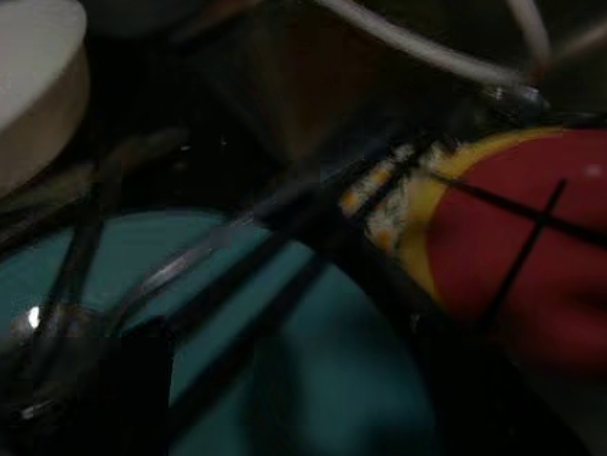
<question>What's the distance to the point at (589,61) from the camera position (centimeters)? Round it.</question>
<answer>53 centimeters</answer>
<question>Between the point at (584,185) and the point at (37,15), how far is it (centimeters)? Round it.</question>
<answer>40 centimeters</answer>
<question>Next: the point at (222,306) or the point at (37,15), which is closer to the camera?</question>
<answer>the point at (222,306)</answer>
